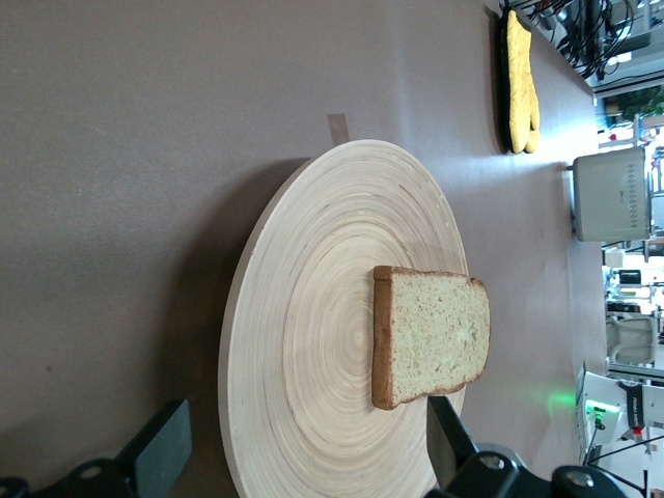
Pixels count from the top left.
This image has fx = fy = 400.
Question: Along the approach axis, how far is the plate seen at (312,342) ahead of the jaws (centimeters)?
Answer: ~11.4 centimeters.

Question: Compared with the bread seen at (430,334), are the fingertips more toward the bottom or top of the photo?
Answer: Bottom.

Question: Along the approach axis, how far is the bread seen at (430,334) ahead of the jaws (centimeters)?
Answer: ~18.7 centimeters.

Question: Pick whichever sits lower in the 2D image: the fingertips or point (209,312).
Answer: The fingertips.

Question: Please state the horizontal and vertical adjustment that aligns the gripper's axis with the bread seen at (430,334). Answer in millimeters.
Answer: 93 millimeters to the right, then 25 millimeters down.

